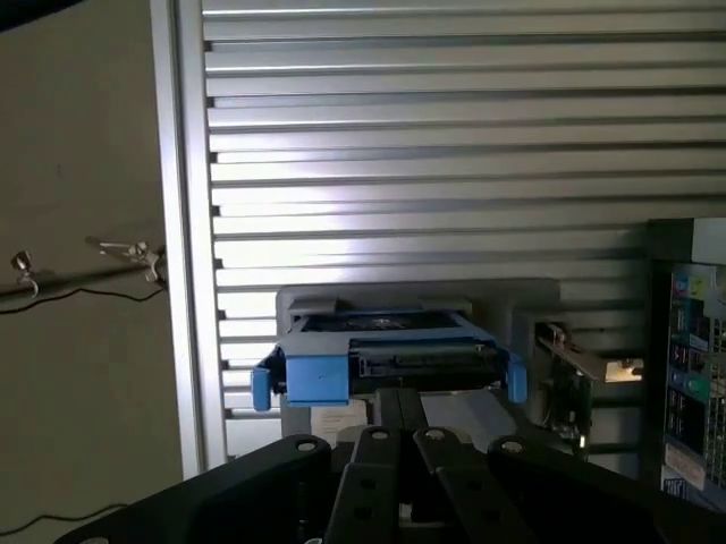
Which has the lower depth value, pixel [154, 424] or pixel [631, 127]? -> Pixel [631, 127] is nearer the lens.
Say the depth of pixel [693, 371]. -> Looks like 307 millimeters.
distance camera pixel [447, 159] -> 337 millimeters, roughly.
What's the spatial distance between pixel [229, 309] and pixel [708, 288]? -> About 339 millimeters.
I need the actual distance from pixel [447, 159] to pixel [631, 127], not the on-screen one. -> Approximately 143 millimeters.
